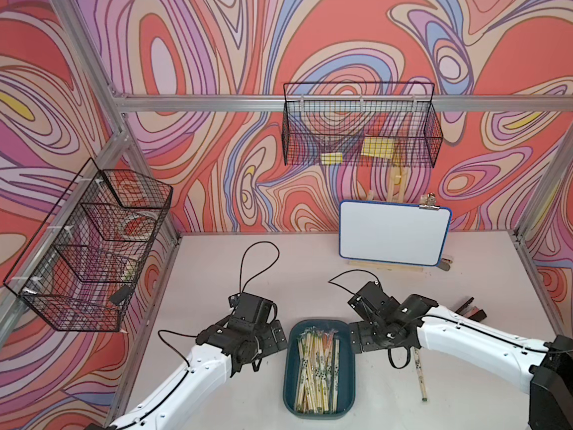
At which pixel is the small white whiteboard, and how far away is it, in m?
(400, 232), 0.999 m
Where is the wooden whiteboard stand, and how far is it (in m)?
(396, 185), 0.936 m
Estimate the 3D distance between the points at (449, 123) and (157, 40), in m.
0.739
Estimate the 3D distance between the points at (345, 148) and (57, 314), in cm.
78.2
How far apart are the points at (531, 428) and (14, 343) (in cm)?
85.2
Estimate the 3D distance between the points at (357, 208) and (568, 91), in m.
0.597
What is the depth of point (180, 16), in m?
0.790
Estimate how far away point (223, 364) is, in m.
0.555
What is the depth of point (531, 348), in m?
0.485
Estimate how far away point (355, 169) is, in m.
1.091
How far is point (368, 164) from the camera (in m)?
1.082
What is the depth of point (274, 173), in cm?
110.1
